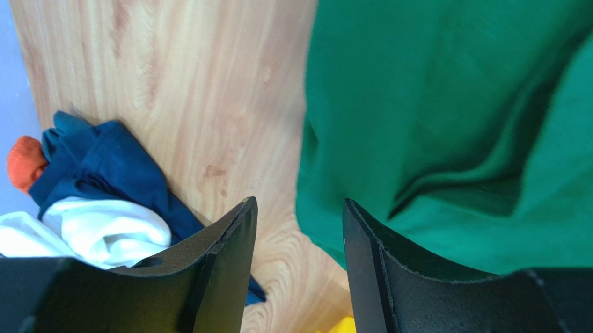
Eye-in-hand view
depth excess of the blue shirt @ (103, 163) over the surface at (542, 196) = 145 mm
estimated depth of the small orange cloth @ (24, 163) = 278 mm
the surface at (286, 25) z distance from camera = 166 mm
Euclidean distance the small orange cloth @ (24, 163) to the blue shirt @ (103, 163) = 82 mm
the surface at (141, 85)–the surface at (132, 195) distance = 96 mm
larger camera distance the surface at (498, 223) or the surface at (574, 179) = the surface at (498, 223)
